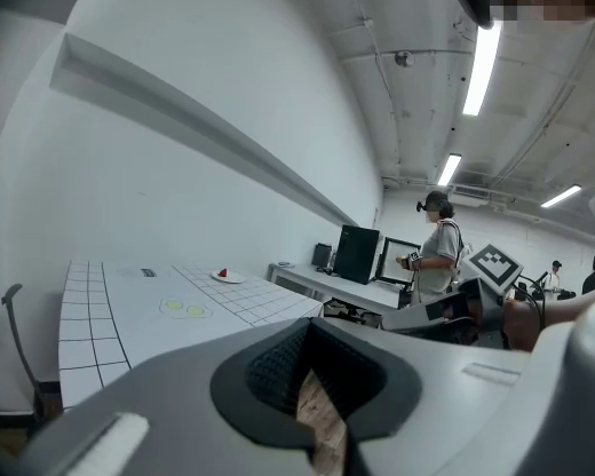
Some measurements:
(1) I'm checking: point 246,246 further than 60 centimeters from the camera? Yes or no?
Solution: yes
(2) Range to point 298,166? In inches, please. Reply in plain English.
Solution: Point 298,166 sits 47.1 inches from the camera.
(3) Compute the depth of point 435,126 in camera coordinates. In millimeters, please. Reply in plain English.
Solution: From the lens, point 435,126 is about 1937 millimeters away.
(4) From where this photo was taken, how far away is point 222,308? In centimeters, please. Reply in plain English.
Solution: Point 222,308 appears at a camera distance of 48.4 centimeters.
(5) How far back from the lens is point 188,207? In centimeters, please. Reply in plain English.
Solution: In this image, the depth of point 188,207 is roughly 78.5 centimeters.
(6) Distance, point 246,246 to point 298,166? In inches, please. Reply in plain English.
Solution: Point 246,246 and point 298,166 are 26.4 inches apart.
